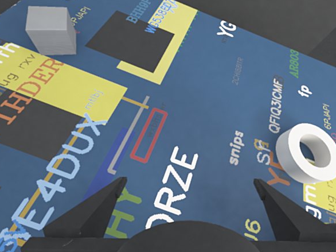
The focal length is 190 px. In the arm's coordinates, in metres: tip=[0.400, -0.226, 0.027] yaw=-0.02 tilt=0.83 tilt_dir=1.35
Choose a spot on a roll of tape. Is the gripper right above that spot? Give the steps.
Roll of tape: at (319, 150)
Spot straight below the gripper: (183, 184)
Error right in the picture ~ 0.132 m
Error up in the picture ~ 0.038 m
Picture right, in the arm's axes = (cos(yaw), sin(yaw)) = (cos(-0.02), sin(-0.02)) = (1.000, -0.020)
Picture up, in the arm's axes = (-sin(yaw), cos(yaw)) = (0.020, 1.000)
Move = error right * picture right + error up * picture up = 0.132 * (1.000, -0.020) + 0.038 * (0.020, 1.000) = (0.133, 0.035) m
New position = tip + move = (0.400, -0.226) + (0.133, 0.035) = (0.533, -0.191) m
Distance to move = sqrt(0.133**2 + 0.035**2) = 0.138 m
Lined up (within 0.02 m)? 0.138 >= 0.02, so no
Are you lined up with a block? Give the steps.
Block: at (51, 30)
Spot straight below the gripper: (183, 184)
Error right in the picture ~ -0.120 m
Error up in the picture ~ 0.114 m
Picture right, in the arm's axes = (cos(yaw), sin(yaw)) = (cos(-0.02), sin(-0.02)) = (1.000, -0.020)
Picture up, in the arm's axes = (-sin(yaw), cos(yaw)) = (0.020, 1.000)
Move = error right * picture right + error up * picture up = -0.120 * (1.000, -0.020) + 0.114 * (0.020, 1.000) = (-0.118, 0.116) m
New position = tip + move = (0.400, -0.226) + (-0.118, 0.116) = (0.282, -0.110) m
Distance to move = sqrt((-0.118)**2 + 0.116**2) = 0.165 m
Lined up (within 0.02 m)? 0.165 >= 0.02, so no
